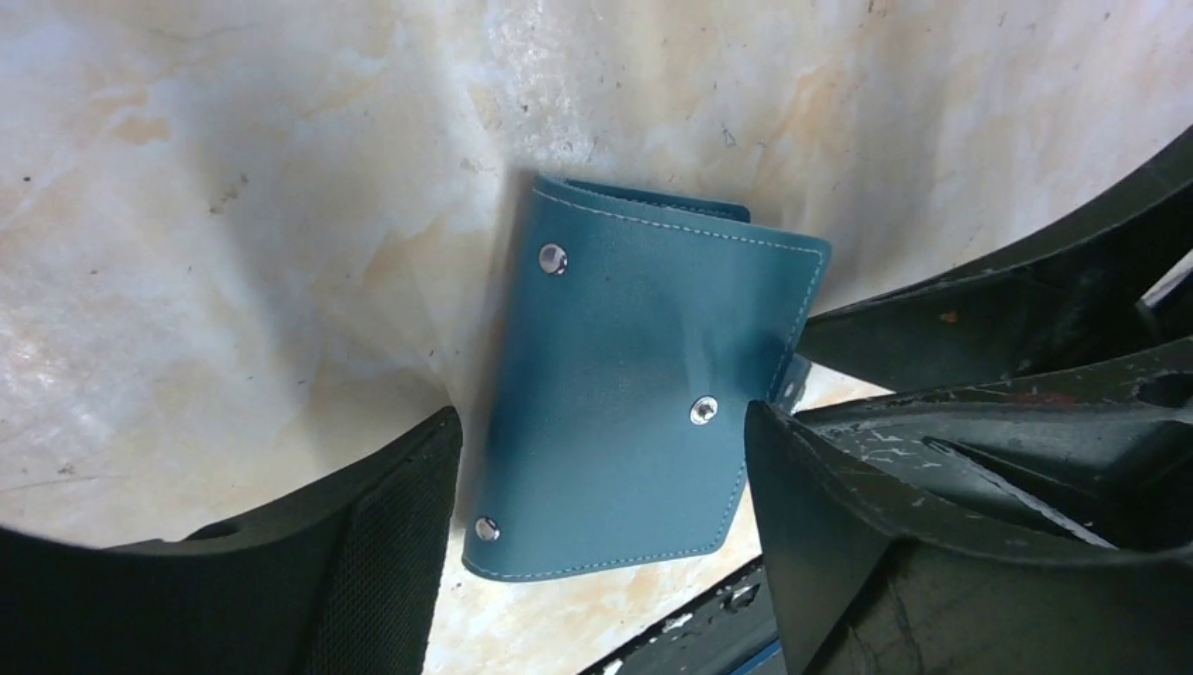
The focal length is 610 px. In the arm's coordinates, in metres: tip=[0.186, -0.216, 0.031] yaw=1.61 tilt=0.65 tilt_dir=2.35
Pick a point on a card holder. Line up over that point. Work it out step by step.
Card holder: pixel (660, 298)
Going straight down, the gripper lands at: (599, 409)
Gap right in the picture ≈ 0.015 m
Gap up in the picture ≈ 0.027 m
Picture right, in the arm's axes = (cos(yaw), sin(yaw)) = (cos(1.61), sin(1.61)) = (-0.039, 0.999)
Picture up, in the arm's axes = (-sin(yaw), cos(yaw)) = (-0.999, -0.039)
Move = gap right · picture right + gap up · picture up = 0.015 · (-0.039, 0.999) + 0.027 · (-0.999, -0.039) = (-0.028, 0.014) m
Goal = tip + move = (0.186, -0.216) + (-0.028, 0.014) = (0.158, -0.202) m
Length of the move = √((-0.028)² + 0.014²) = 0.031 m
Lined up before moving (within 0.02 m)? 0.031 ≥ 0.02, so no
